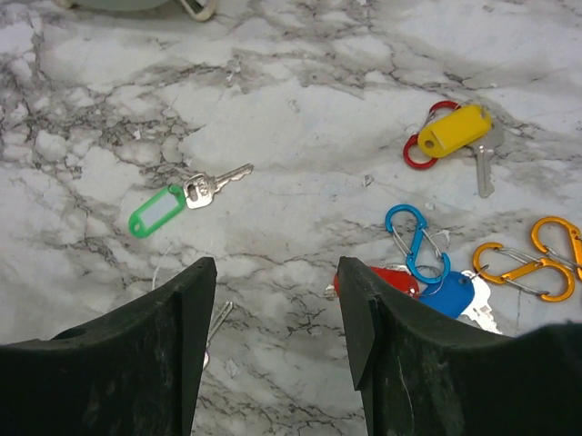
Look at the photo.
Operator: If the red-tagged key at (382, 280) and the blue-tagged key at (450, 295) swapped places, would the red-tagged key at (382, 280) look smaller to the camera afterward?
Robot: yes
Operator: Seen from the wrist camera, if the arm fetches the yellow-tagged key at (453, 132) and brings it back to the gripper's starting point, is the trip out a move to the left?
Robot: no
Operator: If the gripper's lateral error is its position minus the yellow-tagged key at (453, 132)'s, with rightward positive in the camera view, is that error positive or negative?
Robot: negative
